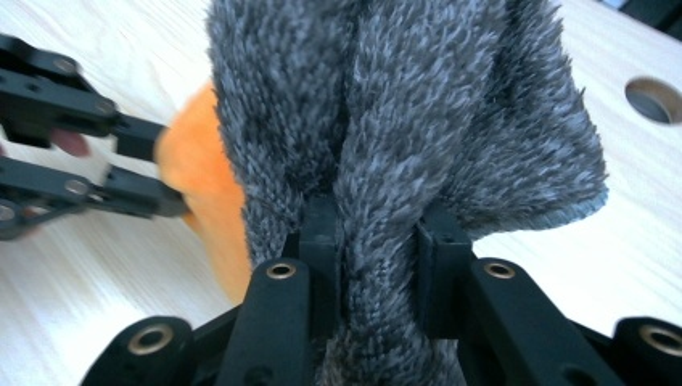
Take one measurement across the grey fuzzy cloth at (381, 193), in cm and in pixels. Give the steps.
Actual span ≈ 9.6 cm
Edges: (245, 193), (605, 193)
Apparent span = 605 − 245 = 360 px
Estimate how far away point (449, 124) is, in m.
0.08
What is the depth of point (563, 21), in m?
0.32
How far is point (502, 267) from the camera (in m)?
0.07
